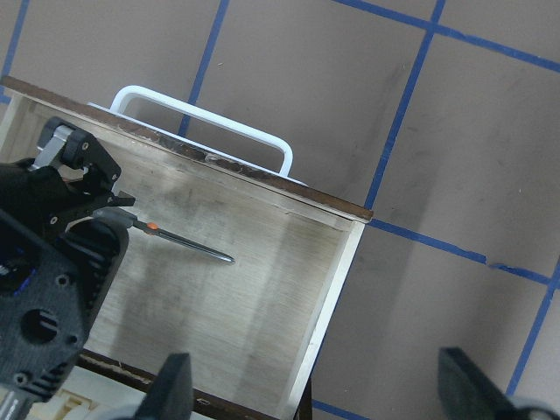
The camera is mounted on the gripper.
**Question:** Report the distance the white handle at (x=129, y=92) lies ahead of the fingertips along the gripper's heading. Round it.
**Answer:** 8 in

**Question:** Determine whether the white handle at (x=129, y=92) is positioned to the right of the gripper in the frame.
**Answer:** Nope

